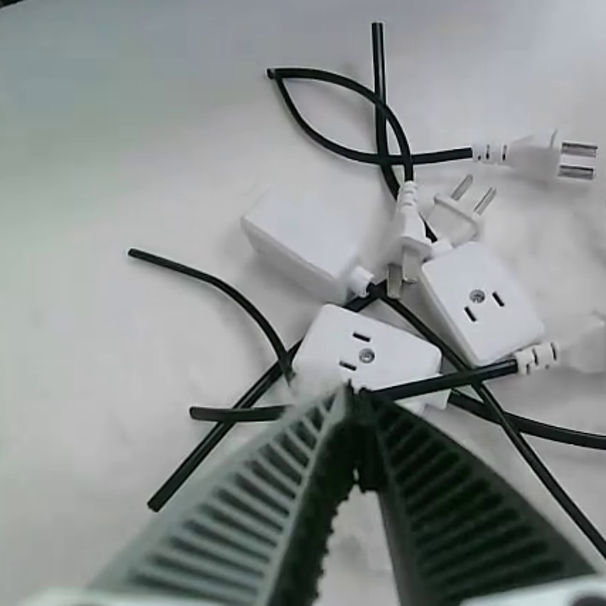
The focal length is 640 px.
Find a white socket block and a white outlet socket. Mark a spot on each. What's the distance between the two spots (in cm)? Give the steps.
White socket block: at (471, 291), depth ≈ 21.9 cm
White outlet socket: at (371, 355), depth ≈ 21.7 cm
Gap in the image plane ≈ 4.0 cm
Depth gap = 21.9 - 21.7 = 0.2 cm
Straight-line distance = sqrt(gap in the image plane^2 + depth gap^2) = sqrt(4.0^2 + 0.2^2) = 4.0 cm
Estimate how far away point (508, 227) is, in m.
0.24
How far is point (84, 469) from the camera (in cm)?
22.2
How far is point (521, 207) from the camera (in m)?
0.25
